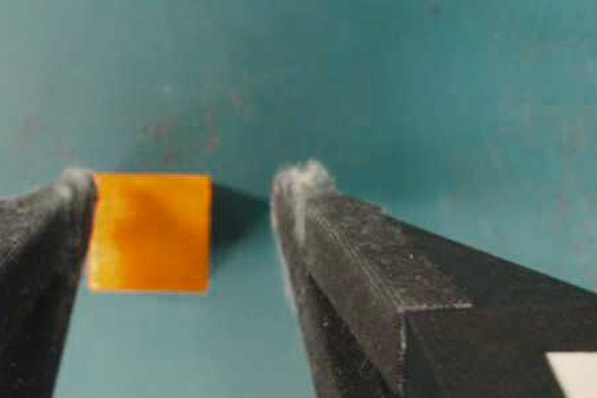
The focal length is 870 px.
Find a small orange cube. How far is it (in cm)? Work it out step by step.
Location: (152, 230)
Opposite edges: (147, 291), (150, 174)
Size in the image = sqrt((150 - 147)^2 + (291 - 174)^2) = 117 px
Actual size ≈ 2.4 cm
Depth = focal length * actual size / size in the image = 870 * 2.4 / 117 = 17.8 cm
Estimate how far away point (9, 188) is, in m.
0.204
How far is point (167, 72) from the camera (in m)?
0.205
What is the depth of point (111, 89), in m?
0.205
